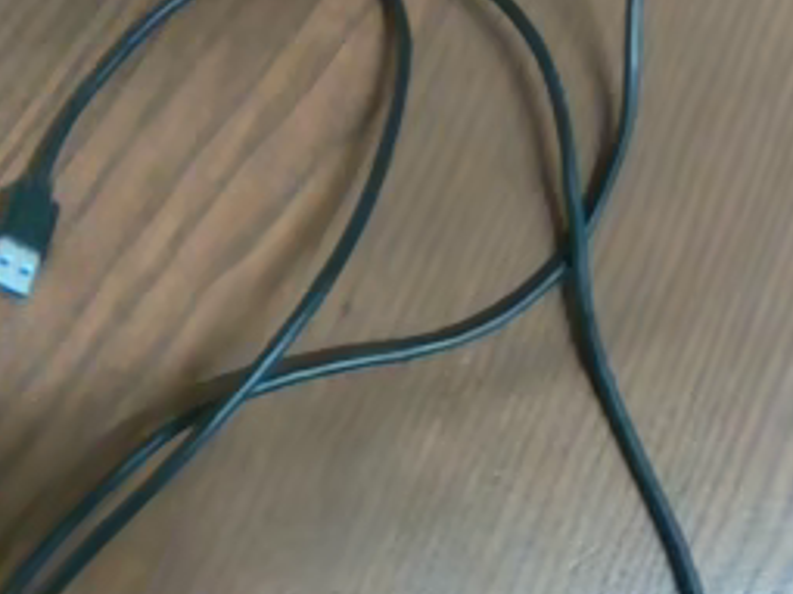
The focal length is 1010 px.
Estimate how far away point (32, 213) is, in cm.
27.3
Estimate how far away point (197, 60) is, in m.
0.298
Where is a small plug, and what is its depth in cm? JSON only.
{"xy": [26, 231], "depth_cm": 27.0}
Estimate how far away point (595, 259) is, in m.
0.293
